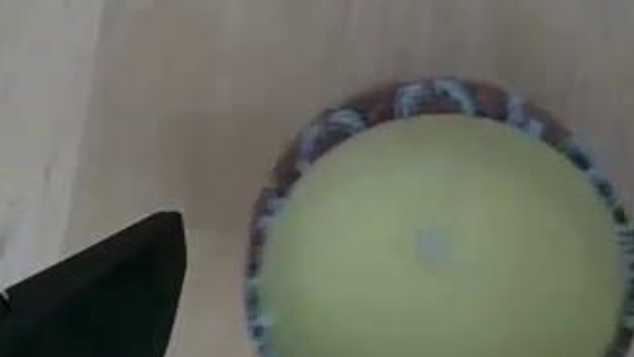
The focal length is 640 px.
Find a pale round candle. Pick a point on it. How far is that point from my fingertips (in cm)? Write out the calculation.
Where the fingertips would meet: pixel (405, 229), depth ≈ 11.0 cm
Pale round candle: pixel (444, 275), depth ≈ 9.9 cm
Ahead = object depth − fingertip depth = 9.9 − 11.0 = -1.1 cm
Right of the fingertips ≈ 0.5 cm
Down from the fingertips ≈ 0.5 cm
Total distance = √(ahead² + right² + down²) = √((-1.1)² + 0.5² + 0.5²) = 1.3 cm
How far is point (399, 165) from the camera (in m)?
0.10
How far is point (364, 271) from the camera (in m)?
0.10
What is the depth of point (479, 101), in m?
0.10
